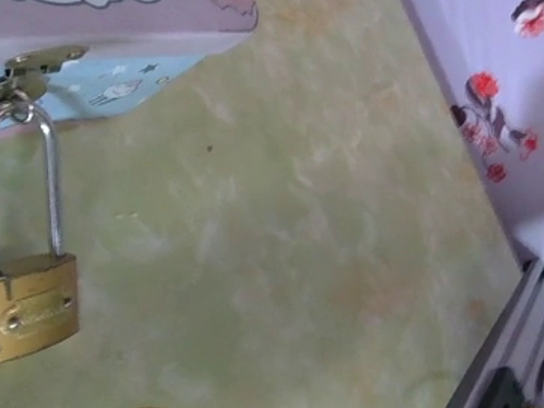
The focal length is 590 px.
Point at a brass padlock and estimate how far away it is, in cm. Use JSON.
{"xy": [23, 298], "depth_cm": 16.7}
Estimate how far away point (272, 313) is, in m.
0.28
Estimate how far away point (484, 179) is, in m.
0.66
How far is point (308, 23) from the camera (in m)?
0.40
